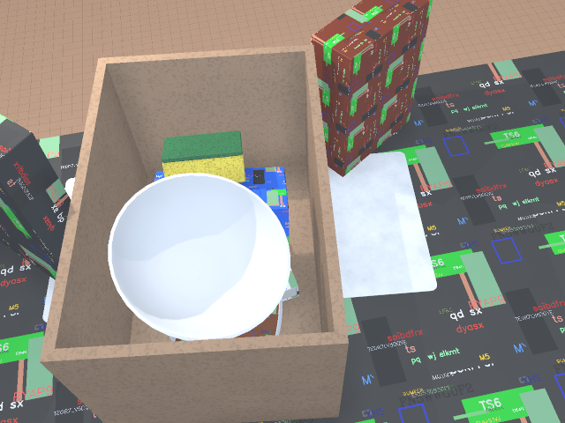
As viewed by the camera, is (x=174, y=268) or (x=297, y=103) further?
(x=297, y=103)

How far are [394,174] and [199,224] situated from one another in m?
0.358

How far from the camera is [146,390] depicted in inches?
22.40

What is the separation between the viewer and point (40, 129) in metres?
2.089

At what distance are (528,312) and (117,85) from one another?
586mm

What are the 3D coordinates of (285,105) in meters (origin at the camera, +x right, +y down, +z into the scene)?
(0.004, -0.140, 0.777)

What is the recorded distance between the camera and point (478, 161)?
0.879m

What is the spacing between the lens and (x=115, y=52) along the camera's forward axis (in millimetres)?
2310

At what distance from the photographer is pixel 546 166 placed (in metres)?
0.869

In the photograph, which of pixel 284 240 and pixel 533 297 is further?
pixel 533 297

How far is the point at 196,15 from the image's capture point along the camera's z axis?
242.1cm

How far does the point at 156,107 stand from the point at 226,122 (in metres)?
0.094

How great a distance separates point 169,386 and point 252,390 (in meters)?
0.082

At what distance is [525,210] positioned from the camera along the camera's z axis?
2.711 ft

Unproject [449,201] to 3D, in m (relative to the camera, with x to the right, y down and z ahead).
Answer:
(0.238, -0.014, 0.840)

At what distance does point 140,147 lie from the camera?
2.730 ft

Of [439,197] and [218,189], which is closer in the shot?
[218,189]
